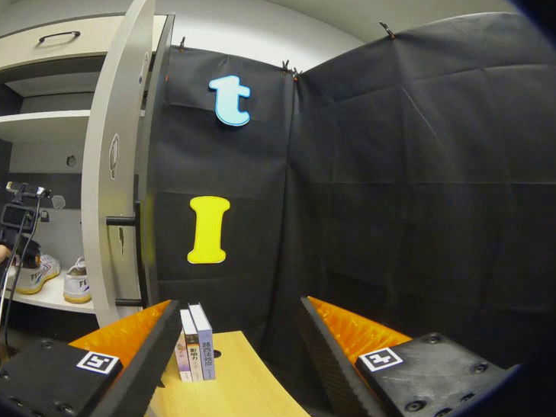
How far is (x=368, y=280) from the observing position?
80.1 cm

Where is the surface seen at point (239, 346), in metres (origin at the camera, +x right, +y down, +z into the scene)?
(-0.116, 0.581, 0.772)

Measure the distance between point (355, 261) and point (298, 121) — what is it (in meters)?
0.803

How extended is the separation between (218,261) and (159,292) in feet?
1.055

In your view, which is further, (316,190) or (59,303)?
(316,190)

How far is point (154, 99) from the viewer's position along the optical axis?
38.4cm

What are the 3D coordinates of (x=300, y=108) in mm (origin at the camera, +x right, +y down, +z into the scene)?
(133, -576, 1171)

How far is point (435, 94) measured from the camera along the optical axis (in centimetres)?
57.4

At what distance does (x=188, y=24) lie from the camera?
0.944 metres

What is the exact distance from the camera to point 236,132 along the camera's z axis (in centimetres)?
105.9

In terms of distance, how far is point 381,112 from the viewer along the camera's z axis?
762 mm

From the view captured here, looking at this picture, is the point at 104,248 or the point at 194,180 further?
the point at 194,180

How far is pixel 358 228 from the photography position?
866 mm

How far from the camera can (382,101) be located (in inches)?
29.63

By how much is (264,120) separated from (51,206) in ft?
3.282

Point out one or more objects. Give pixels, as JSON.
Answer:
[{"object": "wooden worktop", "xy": [222, 409]}, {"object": "shoe cabinet", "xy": [0, 141]}]

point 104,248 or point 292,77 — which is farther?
point 292,77

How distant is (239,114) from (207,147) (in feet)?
0.775
